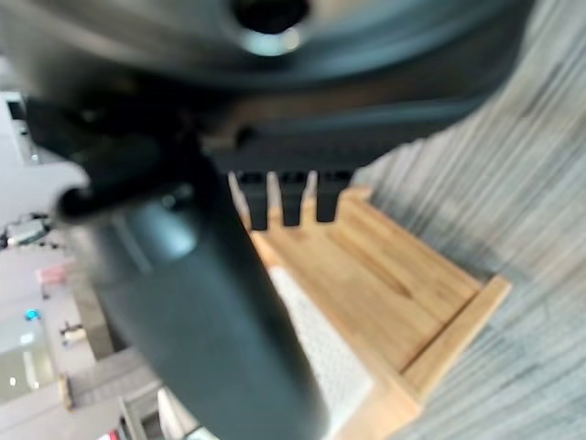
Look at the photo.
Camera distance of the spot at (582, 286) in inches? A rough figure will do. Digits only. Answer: 20
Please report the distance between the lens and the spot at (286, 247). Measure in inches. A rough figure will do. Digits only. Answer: 19
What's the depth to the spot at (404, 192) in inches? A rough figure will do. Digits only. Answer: 30
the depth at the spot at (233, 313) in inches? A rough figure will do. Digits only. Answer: 3
